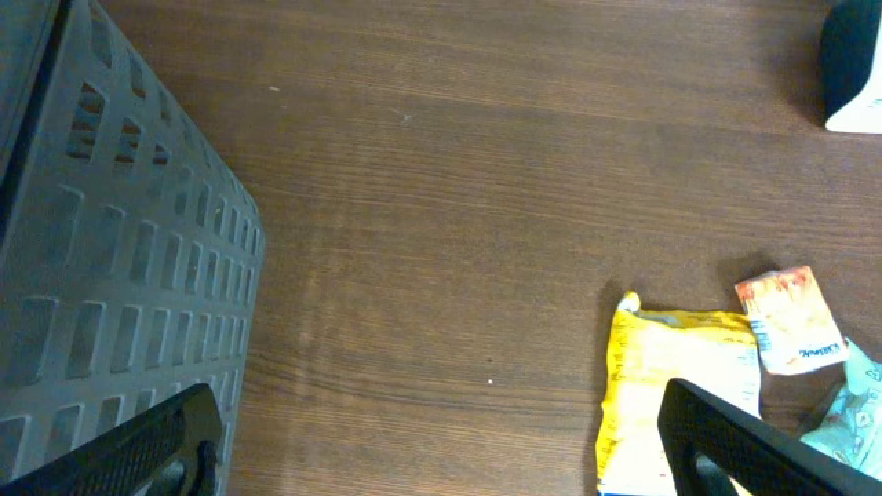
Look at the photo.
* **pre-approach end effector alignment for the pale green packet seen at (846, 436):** Right by 30 centimeters, down by 20 centimeters.
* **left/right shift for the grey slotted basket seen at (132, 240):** Left by 13 centimeters.
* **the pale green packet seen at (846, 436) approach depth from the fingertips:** 16 centimeters.
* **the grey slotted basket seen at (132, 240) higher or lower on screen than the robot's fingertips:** Higher.
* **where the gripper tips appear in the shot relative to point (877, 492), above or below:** Above.
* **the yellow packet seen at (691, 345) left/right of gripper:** Right.
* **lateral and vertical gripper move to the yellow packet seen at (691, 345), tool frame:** Right by 19 centimeters, down by 15 centimeters.
